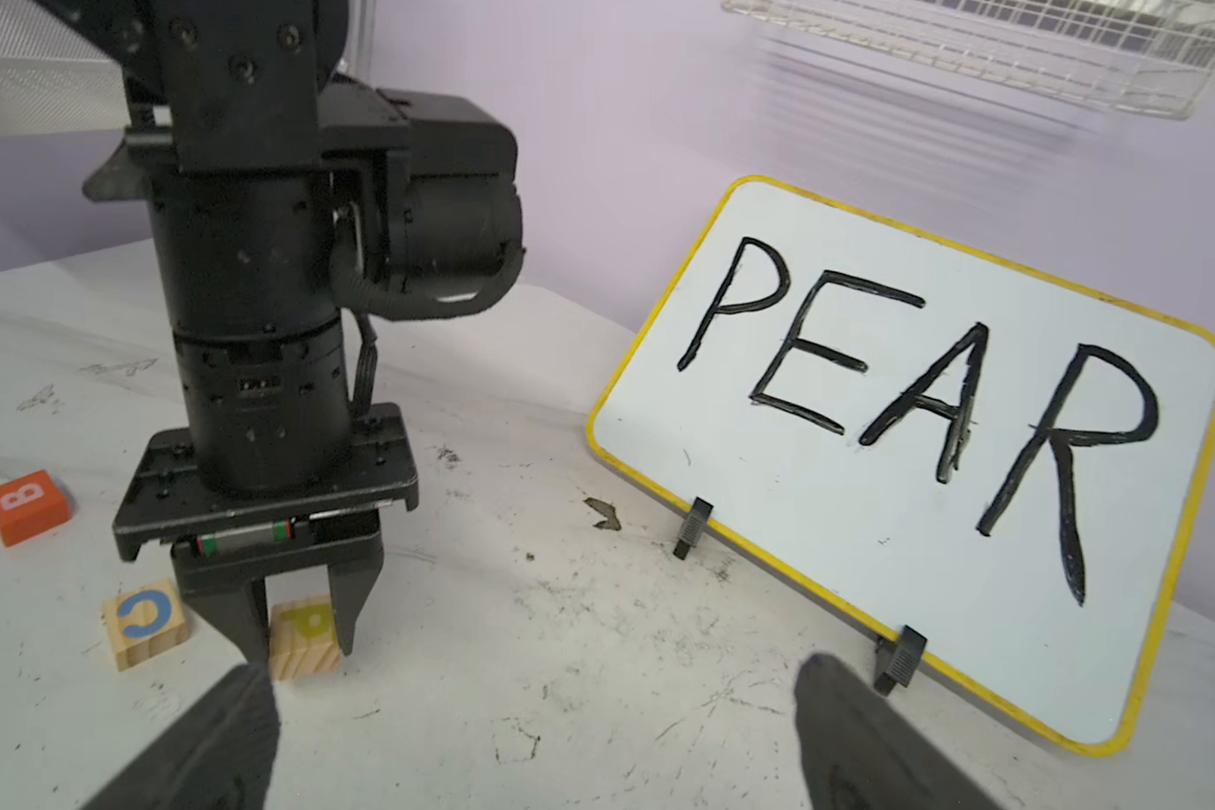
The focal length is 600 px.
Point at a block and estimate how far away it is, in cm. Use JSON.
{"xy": [144, 620], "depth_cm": 28.6}
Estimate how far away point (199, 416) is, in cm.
20.4
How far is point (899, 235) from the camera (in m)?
0.477
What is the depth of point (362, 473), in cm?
22.9
